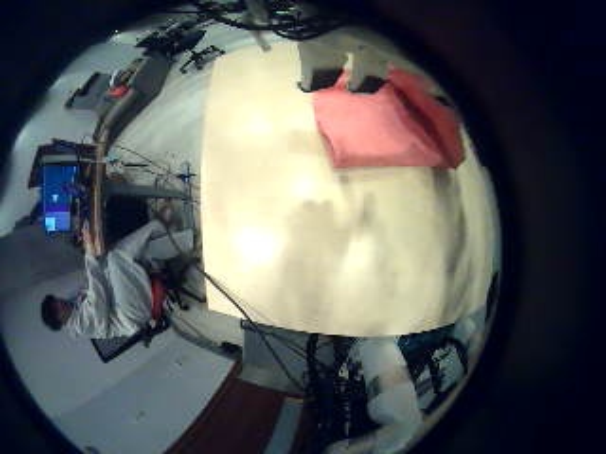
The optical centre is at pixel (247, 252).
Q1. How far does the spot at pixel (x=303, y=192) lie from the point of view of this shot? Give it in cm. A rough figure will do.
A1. Approx. 21 cm

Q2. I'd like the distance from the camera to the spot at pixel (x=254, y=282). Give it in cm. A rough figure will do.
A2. Approx. 28 cm

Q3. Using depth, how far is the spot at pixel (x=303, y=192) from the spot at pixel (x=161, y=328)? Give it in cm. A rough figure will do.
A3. Approx. 128 cm

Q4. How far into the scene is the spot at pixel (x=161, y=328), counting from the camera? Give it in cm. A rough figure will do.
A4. Approx. 94 cm

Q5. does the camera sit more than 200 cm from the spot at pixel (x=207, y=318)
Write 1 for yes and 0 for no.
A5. 0

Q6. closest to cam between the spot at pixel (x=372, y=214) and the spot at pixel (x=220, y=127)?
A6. The spot at pixel (x=372, y=214)

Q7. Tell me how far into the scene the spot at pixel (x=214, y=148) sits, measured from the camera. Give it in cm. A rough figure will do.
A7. Approx. 25 cm

